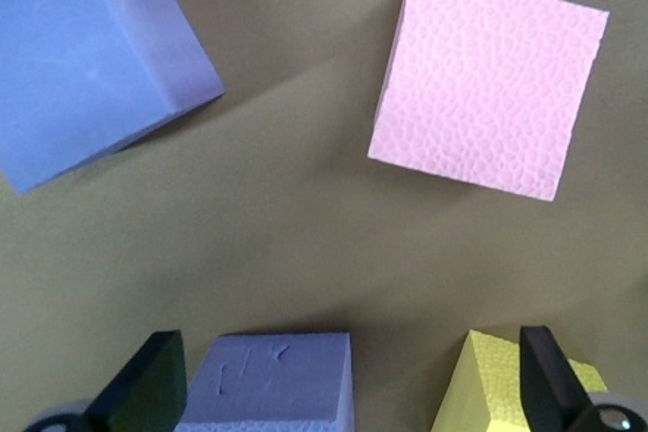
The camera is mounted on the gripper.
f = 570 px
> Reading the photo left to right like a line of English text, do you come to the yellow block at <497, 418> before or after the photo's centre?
After.
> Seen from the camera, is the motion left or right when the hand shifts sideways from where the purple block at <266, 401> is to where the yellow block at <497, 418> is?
Right.
